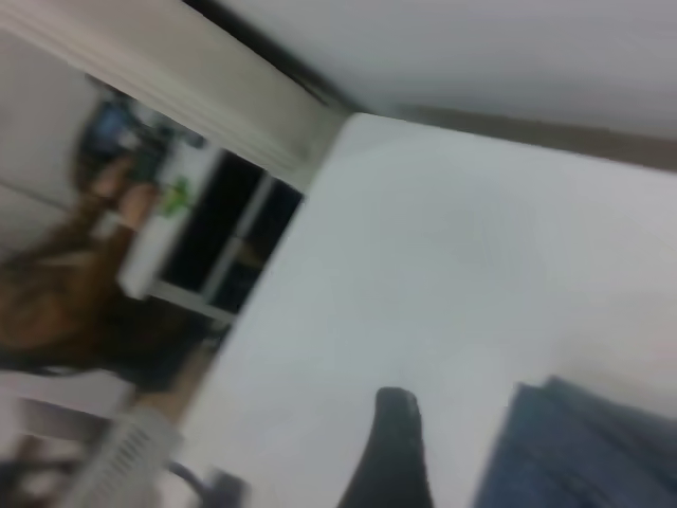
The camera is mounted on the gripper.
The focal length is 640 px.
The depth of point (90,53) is 32.6 inches.
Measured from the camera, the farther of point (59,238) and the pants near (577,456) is point (59,238).
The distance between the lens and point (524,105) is 25.7 inches.
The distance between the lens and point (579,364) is 19.0 inches.
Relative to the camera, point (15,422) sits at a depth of 125.1 inches.
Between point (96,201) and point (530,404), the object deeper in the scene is point (96,201).
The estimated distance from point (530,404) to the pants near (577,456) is 2.2 inches.
